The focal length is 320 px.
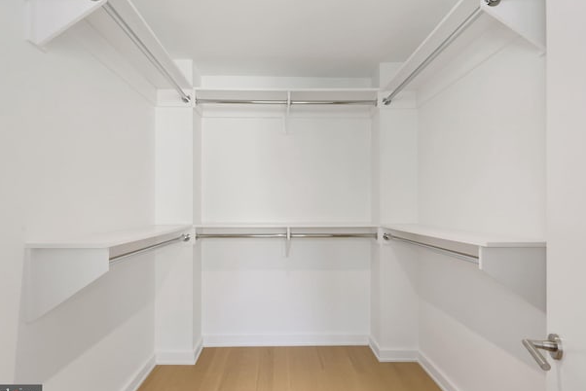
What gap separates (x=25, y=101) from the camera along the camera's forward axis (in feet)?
4.04

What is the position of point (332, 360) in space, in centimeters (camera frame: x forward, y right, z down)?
(260, 32, 133)

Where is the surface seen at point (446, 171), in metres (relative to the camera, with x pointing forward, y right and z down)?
(2.24, 1.05, -0.16)

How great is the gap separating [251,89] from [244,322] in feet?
6.54

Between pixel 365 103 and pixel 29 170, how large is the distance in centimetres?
232

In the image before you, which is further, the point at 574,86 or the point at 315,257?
the point at 315,257

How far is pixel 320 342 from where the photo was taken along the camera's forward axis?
2.88m

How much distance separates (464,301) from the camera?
199cm

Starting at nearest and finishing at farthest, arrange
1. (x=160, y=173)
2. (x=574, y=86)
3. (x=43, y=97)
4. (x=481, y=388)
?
(x=574, y=86), (x=43, y=97), (x=481, y=388), (x=160, y=173)

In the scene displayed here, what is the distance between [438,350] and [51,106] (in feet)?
8.95

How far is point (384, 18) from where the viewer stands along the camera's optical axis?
2.09m

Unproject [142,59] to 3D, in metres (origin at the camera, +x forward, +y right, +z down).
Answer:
(2.00, -0.93, -0.84)

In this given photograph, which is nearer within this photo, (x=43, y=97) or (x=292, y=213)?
(x=43, y=97)

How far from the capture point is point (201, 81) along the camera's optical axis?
2903mm

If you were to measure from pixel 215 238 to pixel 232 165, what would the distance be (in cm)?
67

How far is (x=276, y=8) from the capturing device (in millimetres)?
1952

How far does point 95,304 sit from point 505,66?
95.9 inches

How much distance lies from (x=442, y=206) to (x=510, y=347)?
0.97 m

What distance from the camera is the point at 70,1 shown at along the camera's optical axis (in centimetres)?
127

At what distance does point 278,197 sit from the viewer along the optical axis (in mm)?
2939

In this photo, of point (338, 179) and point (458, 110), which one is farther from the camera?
point (338, 179)

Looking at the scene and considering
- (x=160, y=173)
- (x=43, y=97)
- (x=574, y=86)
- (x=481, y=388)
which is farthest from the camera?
(x=160, y=173)

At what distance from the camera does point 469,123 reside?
1956mm
